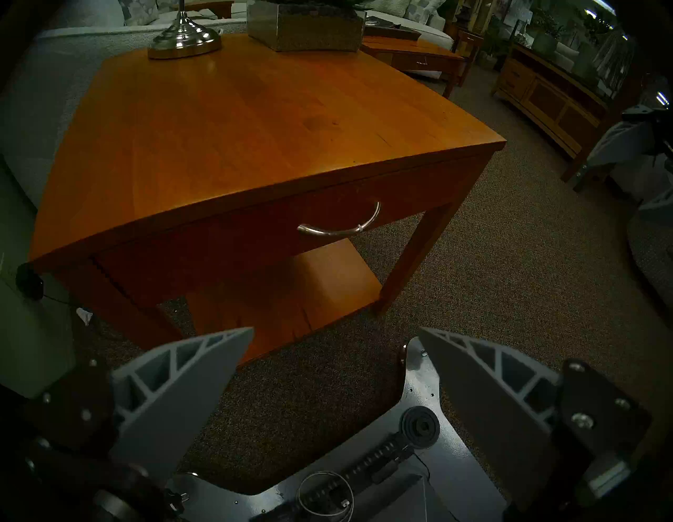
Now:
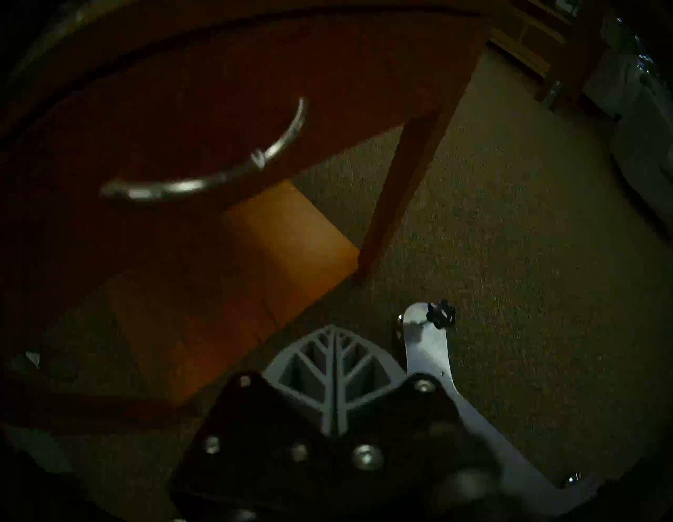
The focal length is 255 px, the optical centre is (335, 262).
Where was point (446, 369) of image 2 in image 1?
[436, 391]
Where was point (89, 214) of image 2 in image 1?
[289, 234]
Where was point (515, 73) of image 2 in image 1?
[547, 151]
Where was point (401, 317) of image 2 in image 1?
[405, 346]
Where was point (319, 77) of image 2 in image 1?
[388, 194]
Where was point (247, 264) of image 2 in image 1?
[295, 278]
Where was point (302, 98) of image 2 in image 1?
[379, 201]
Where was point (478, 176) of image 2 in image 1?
[492, 242]
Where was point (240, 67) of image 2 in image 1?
[362, 192]
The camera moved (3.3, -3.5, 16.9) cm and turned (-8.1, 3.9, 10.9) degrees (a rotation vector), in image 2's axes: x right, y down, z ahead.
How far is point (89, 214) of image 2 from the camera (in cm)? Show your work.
Same point in image 1: (289, 234)
Lens distortion: too large to triangulate
Depth by eye ≈ 9.3 cm
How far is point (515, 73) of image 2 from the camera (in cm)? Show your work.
Same point in image 1: (547, 151)
Lens distortion: too large to triangulate
Depth by eye ≈ 172.1 cm
